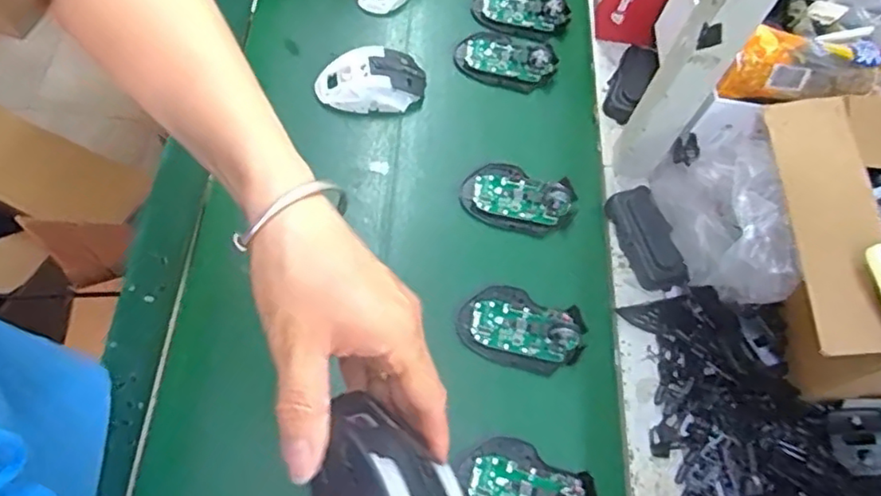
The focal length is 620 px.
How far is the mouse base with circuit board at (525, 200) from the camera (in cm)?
64.0
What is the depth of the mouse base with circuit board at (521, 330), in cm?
57.7
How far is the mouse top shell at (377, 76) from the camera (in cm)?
67.9
